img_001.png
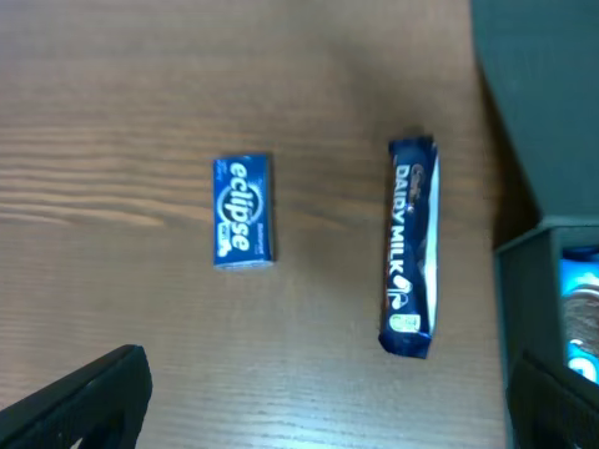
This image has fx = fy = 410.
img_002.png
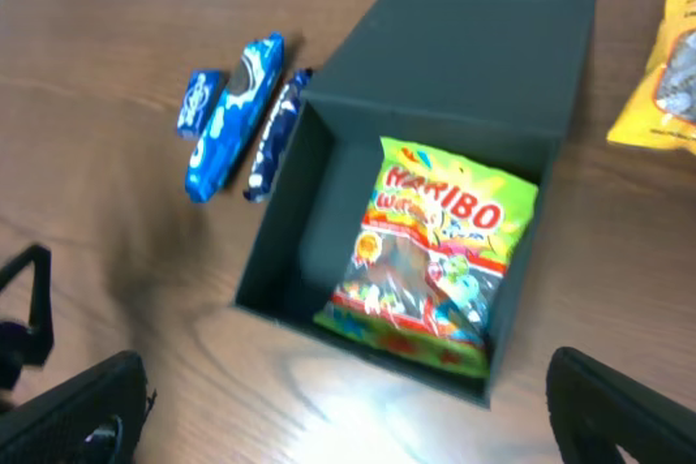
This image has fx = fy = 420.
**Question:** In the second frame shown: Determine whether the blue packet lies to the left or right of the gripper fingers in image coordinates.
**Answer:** left

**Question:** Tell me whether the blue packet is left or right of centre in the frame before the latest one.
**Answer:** right

